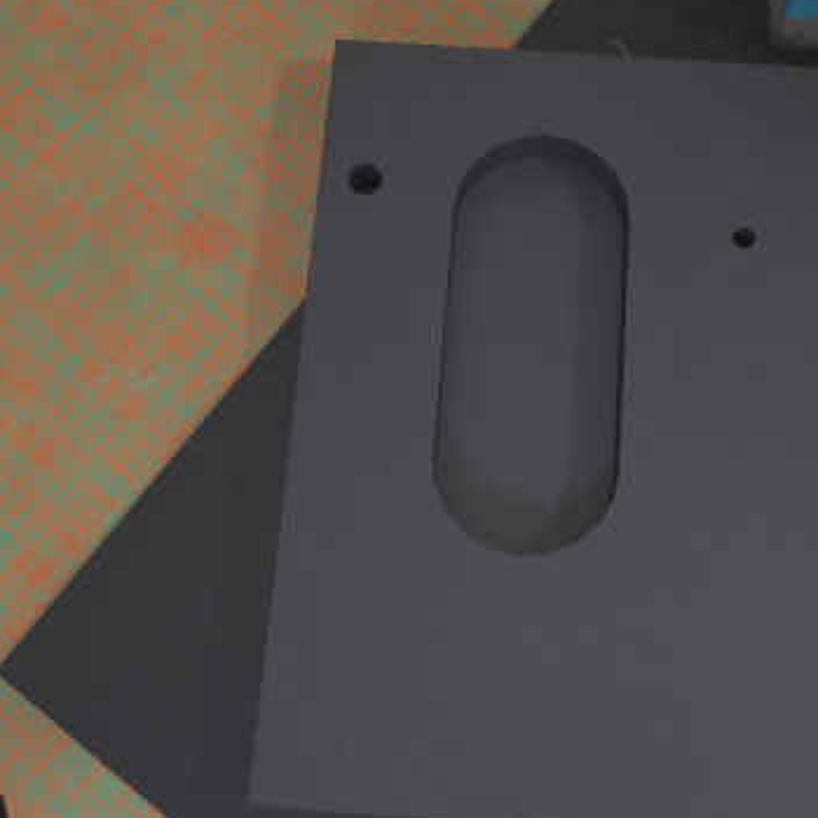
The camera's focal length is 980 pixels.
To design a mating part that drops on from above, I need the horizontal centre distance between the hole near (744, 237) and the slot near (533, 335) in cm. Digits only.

5.8

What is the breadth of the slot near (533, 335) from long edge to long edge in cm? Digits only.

4.4

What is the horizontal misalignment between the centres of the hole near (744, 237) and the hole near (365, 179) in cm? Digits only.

9.6

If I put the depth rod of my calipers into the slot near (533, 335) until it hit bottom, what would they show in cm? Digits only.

1.1

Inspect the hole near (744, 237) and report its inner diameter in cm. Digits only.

0.6

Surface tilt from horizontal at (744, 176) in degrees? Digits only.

0

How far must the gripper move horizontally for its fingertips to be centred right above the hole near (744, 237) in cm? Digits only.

13.8

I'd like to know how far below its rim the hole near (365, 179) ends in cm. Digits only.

1.3

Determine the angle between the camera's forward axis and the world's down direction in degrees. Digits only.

15

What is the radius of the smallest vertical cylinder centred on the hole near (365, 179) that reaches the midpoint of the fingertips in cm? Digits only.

14.0

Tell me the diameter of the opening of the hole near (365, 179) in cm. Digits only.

0.9

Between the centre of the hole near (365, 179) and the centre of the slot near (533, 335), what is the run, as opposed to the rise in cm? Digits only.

5.9

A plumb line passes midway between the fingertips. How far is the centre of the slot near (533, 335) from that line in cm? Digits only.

9.6

